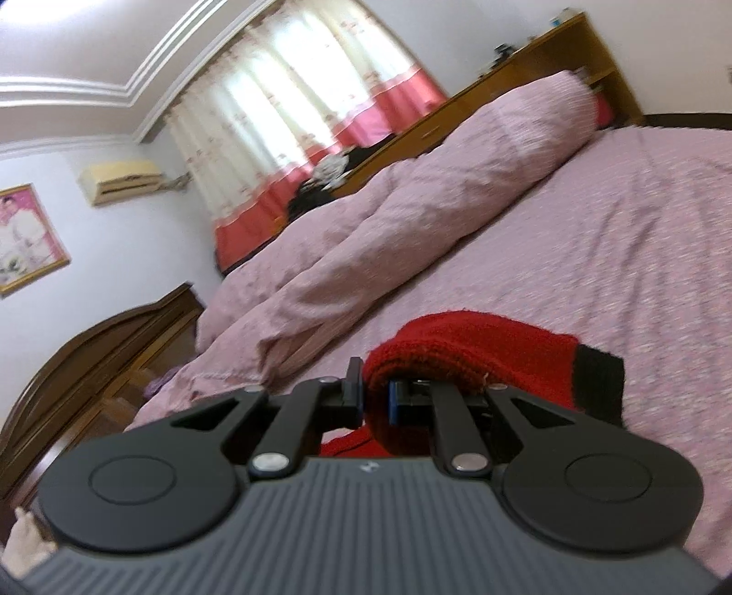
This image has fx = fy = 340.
3D dist the spot at (187, 299) to the spot at (266, 250) (meters): 1.11
the spot at (266, 250) depth from viewpoint (meters): 1.43
nearer the camera, the spot at (187, 299) or the spot at (255, 286): spot at (255, 286)
the spot at (386, 15) distance to camera (meters): 2.19
nearer of the spot at (222, 116) and the spot at (537, 148): spot at (537, 148)
spatial distance the spot at (386, 15) to the spot at (537, 148) (meters): 2.50
real distance the spot at (174, 340) to the spot at (222, 116) (meters): 1.94
depth at the spot at (174, 340) (meters): 1.76
